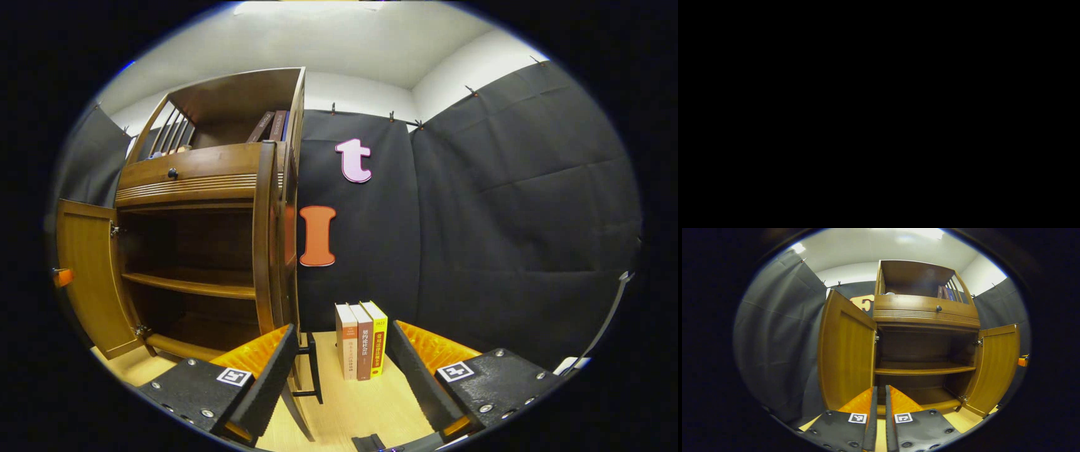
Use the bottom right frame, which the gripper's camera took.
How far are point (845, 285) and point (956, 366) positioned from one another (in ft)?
4.935

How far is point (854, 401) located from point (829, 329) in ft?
0.434

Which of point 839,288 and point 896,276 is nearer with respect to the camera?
point 896,276

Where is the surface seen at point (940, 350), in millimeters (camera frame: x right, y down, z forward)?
(456, 80, 656)

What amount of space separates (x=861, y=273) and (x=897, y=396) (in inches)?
59.69

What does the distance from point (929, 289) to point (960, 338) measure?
2.057ft

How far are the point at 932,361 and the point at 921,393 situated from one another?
0.940 feet

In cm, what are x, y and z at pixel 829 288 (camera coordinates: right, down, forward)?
(-71.5, -85.8, 107.7)

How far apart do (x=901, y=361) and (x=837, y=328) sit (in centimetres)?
59.7

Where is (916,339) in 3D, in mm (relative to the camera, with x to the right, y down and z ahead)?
(255, -16, 679)

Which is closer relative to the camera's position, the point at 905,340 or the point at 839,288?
the point at 905,340

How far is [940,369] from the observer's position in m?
0.399

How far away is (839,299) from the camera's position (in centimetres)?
16.4

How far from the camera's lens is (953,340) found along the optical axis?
0.601 metres

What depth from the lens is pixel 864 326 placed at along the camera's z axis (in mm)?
304

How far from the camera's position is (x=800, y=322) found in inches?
24.49

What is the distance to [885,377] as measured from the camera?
0.709 meters

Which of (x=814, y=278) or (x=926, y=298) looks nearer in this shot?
(x=926, y=298)

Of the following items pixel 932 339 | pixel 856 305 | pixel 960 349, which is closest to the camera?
pixel 960 349

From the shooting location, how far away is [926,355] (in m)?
0.670

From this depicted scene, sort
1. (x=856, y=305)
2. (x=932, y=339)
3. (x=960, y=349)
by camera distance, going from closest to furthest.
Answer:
(x=960, y=349) < (x=932, y=339) < (x=856, y=305)

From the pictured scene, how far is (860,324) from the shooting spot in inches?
10.86

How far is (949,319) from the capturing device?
1.165 ft
